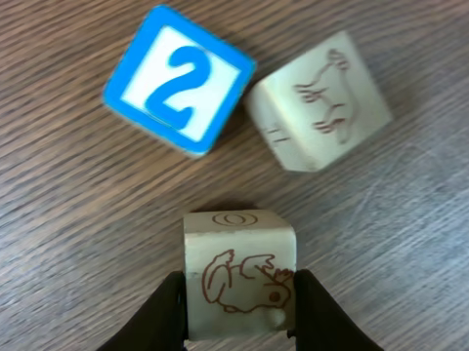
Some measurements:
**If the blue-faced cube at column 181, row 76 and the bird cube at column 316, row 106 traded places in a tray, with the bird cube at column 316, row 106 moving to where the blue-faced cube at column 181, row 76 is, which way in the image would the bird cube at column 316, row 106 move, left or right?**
left

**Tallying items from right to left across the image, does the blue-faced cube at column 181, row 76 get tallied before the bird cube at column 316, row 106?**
no

